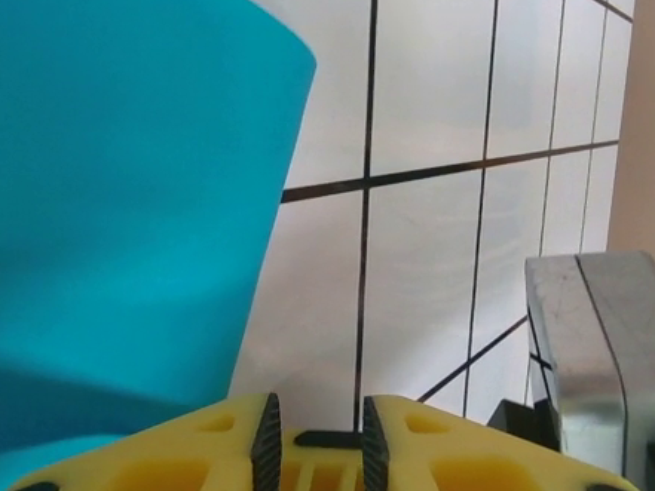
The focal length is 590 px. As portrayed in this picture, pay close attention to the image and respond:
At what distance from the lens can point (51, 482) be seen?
0.07 metres

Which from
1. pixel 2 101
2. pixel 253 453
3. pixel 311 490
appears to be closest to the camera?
pixel 253 453

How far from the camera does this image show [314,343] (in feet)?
0.62

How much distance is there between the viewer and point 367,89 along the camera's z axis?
0.621ft

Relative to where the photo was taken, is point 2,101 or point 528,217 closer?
point 2,101

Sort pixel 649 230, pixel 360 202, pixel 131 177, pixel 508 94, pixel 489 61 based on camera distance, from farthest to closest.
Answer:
pixel 649 230 → pixel 508 94 → pixel 489 61 → pixel 360 202 → pixel 131 177

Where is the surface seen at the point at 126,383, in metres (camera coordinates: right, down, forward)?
(-0.044, 0.030, 0.131)

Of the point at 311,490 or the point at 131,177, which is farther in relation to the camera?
the point at 311,490

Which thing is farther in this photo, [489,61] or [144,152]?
[489,61]

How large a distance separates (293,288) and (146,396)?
5.6 centimetres

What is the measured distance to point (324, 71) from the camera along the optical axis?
17.0 centimetres

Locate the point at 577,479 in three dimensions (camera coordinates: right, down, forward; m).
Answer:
(0.028, 0.026, 0.067)

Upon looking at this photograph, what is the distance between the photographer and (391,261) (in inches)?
8.65

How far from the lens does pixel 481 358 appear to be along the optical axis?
314 mm

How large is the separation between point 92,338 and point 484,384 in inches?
9.81

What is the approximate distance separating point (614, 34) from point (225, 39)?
40.2 centimetres

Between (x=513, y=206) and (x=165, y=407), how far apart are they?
9.05 inches

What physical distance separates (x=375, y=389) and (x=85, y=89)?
0.16 metres

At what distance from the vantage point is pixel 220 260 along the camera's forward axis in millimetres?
147

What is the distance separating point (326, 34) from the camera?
168mm

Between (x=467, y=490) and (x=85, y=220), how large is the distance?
0.279 feet

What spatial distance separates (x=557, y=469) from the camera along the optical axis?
0.07 metres

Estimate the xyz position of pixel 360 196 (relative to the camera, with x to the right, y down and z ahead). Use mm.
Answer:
(11, -17, 196)
